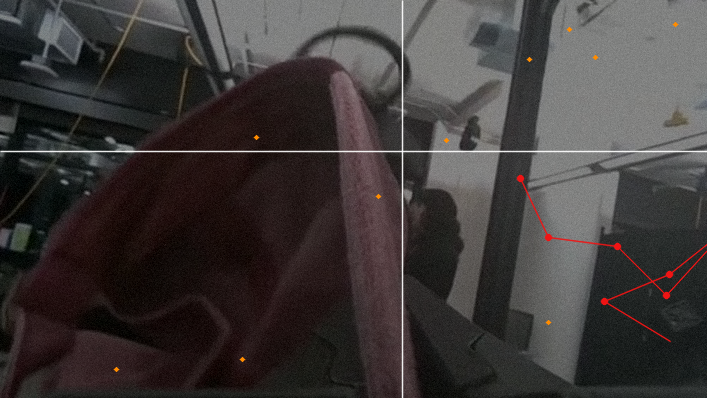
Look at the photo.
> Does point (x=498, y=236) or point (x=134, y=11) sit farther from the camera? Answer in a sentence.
Point (x=134, y=11) is more distant.
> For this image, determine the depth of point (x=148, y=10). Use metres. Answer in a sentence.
It's 4.00 meters away.
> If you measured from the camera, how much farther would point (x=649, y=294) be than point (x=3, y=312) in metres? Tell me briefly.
2.17 meters.
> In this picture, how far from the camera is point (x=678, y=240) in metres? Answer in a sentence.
Point (x=678, y=240) sits about 2.26 meters away.
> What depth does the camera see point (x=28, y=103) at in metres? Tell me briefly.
Approximately 4.49 meters.
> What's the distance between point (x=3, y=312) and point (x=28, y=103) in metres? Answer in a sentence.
It comes to 5.40 meters.
